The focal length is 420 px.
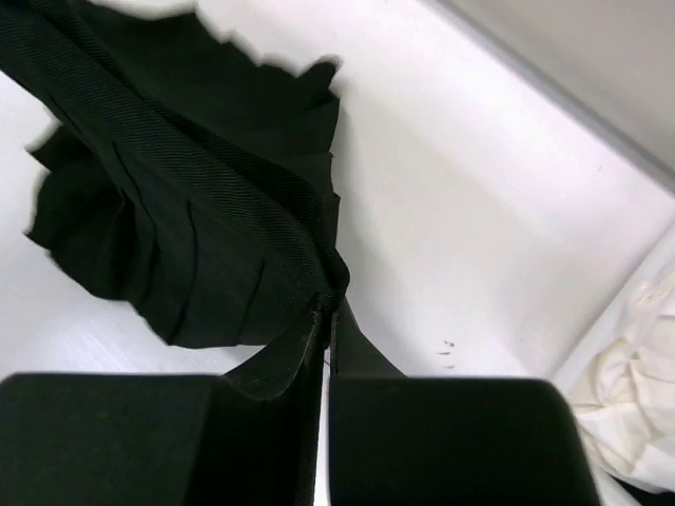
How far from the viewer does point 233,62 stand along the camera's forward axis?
0.438m

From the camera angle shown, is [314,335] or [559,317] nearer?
[314,335]

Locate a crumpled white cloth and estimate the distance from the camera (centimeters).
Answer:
[633, 390], 34.0 centimeters

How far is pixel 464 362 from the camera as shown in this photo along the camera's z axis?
0.413 m

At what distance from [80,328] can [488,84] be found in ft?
1.679

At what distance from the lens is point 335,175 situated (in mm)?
447

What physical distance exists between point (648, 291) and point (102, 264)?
49.5cm

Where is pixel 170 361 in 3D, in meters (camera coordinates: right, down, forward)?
(-0.177, 0.111, 0.412)

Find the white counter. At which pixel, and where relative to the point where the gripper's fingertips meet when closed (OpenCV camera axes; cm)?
[454, 242], offset (11.8, -2.6, 28.5)

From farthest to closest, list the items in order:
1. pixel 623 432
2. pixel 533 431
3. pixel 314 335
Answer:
1. pixel 623 432
2. pixel 314 335
3. pixel 533 431

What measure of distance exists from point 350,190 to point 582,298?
10.49 inches

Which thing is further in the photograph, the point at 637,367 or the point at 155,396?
the point at 637,367

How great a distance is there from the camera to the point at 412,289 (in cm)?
42.5

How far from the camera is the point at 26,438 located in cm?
3.1

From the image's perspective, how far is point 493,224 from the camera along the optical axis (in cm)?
43.8

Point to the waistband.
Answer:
(211, 179)

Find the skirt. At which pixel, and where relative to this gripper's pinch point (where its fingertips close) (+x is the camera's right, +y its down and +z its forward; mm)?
(137, 264), offset (-202, -5, 260)

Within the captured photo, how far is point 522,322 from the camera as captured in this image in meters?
0.420

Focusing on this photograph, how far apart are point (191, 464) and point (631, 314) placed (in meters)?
0.382

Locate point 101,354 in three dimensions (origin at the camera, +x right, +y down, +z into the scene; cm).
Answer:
(-24.7, 10.5, 41.3)

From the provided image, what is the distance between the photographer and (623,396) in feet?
1.120
